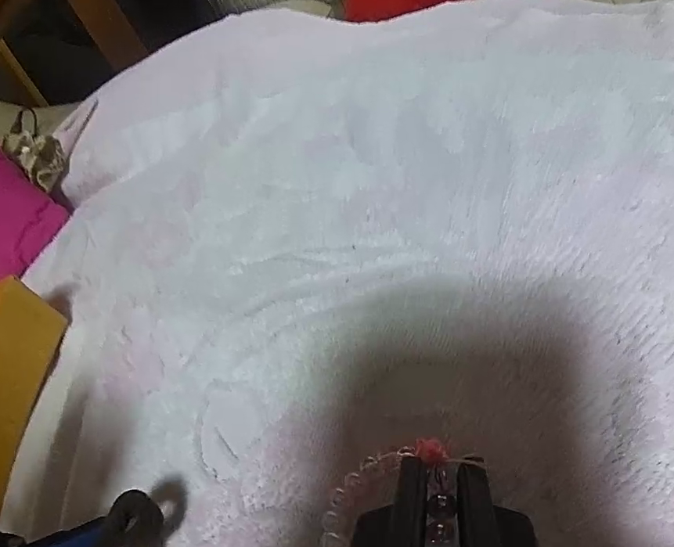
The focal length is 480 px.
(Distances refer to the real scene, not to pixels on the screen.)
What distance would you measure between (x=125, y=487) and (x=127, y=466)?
0.011 meters

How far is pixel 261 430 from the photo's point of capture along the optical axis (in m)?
0.178

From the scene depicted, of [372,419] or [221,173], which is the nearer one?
[372,419]

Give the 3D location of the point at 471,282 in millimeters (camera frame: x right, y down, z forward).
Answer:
(50, 3, 176)

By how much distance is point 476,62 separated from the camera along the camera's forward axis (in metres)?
0.309

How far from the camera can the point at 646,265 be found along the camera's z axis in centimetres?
14.8

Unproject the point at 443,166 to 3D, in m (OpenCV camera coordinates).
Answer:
(0.051, -0.055, 0.234)

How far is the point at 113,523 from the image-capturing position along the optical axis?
149 mm

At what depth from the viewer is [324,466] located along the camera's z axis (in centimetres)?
15.5

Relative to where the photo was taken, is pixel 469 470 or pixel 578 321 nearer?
pixel 469 470

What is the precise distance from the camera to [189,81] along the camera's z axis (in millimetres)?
558

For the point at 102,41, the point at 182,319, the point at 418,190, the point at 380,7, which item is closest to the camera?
the point at 418,190

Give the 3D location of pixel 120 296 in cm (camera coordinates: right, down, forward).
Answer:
(-15.5, 1.1, 31.7)

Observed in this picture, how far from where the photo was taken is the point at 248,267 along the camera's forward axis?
0.251 m

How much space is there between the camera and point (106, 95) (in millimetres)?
669

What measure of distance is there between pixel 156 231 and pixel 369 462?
0.917 feet

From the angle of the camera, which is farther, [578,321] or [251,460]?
[251,460]

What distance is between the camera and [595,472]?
0.112 m

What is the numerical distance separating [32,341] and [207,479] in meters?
0.226

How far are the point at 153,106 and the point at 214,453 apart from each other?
53.4 centimetres

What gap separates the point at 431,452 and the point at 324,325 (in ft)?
0.275

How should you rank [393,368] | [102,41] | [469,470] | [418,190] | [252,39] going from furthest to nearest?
1. [102,41]
2. [252,39]
3. [418,190]
4. [393,368]
5. [469,470]

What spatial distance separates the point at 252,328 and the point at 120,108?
1.856ft
